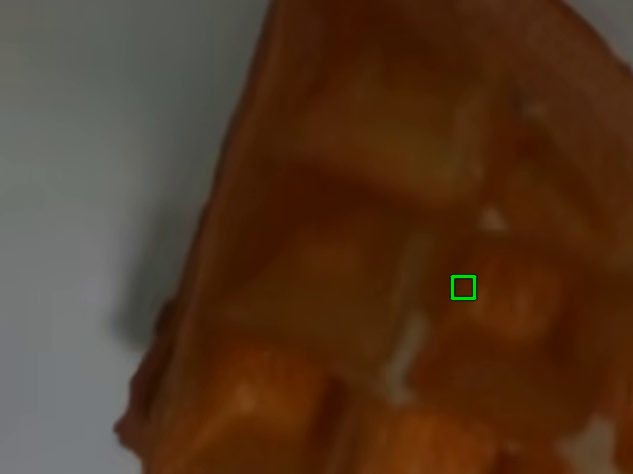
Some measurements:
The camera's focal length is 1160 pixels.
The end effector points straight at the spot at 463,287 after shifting 0.006 m right and 0.003 m up.
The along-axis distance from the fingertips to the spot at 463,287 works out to 0.009 m.
